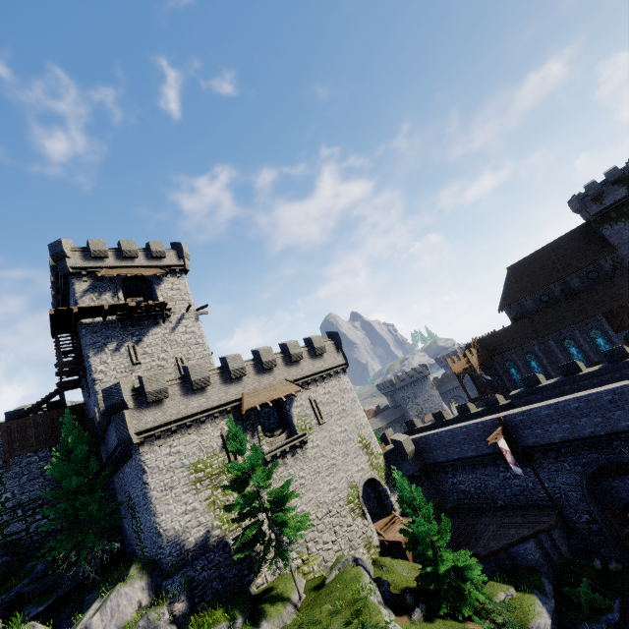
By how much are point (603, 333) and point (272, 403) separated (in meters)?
41.4

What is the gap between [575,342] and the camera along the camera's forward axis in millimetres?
41000

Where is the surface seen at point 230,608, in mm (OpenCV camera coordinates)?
(-4421, 15487, 16547)

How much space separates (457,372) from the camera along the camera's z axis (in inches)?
1820

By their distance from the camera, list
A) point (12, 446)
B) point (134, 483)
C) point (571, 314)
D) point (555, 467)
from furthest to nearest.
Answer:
point (571, 314)
point (12, 446)
point (555, 467)
point (134, 483)

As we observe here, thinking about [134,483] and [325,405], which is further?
[325,405]

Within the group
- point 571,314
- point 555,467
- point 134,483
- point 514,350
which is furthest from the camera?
point 514,350

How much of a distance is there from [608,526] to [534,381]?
405 inches

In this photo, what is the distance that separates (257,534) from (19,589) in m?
16.9

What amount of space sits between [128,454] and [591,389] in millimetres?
31146

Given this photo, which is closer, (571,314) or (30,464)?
(30,464)

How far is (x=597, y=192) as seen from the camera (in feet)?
129

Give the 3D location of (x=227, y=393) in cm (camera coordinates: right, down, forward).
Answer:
(-664, 604, 2402)

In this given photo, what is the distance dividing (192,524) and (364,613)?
10.9 m

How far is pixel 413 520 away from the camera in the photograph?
806 inches

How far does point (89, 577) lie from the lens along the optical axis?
2223 cm

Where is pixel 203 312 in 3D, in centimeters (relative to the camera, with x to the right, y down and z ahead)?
(-1189, -26, 3381)

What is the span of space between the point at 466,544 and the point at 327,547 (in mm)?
10341

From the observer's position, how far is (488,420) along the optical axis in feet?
84.4

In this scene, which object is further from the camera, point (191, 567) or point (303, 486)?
point (303, 486)

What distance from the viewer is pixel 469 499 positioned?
2834 cm

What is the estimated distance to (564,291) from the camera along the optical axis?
143 feet

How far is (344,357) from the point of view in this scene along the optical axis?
107 ft
